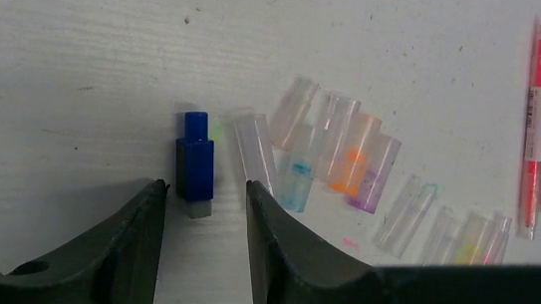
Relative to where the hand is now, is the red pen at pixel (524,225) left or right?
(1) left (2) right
2
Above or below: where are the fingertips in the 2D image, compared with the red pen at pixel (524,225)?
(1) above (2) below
1
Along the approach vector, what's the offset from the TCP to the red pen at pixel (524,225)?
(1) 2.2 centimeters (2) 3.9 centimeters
2
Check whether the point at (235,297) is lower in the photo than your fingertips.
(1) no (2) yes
2
